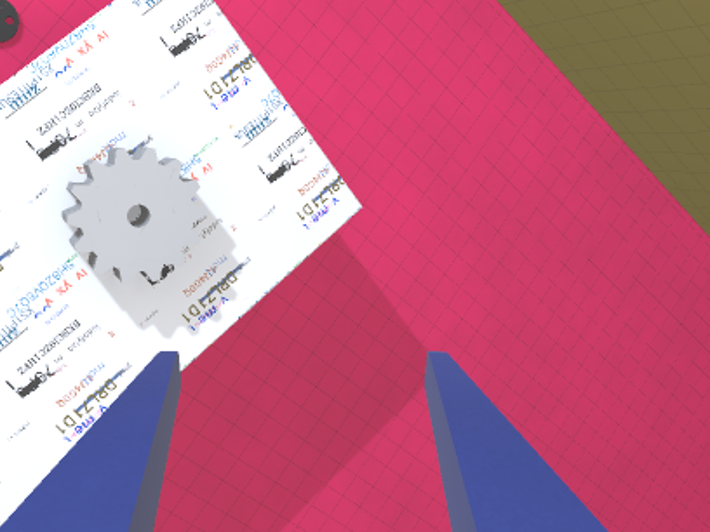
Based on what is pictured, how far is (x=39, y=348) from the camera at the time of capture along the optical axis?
313mm

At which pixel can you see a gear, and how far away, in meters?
(154, 221), 0.305 meters

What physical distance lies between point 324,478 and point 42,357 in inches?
9.08

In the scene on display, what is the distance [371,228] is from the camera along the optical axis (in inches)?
18.85

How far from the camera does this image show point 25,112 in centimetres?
29.6

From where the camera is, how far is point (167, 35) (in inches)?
12.45

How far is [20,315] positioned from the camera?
1.010 ft

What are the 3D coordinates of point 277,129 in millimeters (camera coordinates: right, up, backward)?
(-35, 63, -345)

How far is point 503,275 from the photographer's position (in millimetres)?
529

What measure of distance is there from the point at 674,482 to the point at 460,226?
298 millimetres

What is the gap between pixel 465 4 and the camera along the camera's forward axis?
0.484 m

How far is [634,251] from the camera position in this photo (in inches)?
22.76

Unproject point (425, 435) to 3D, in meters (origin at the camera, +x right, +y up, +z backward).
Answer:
(0.047, -0.113, -0.521)
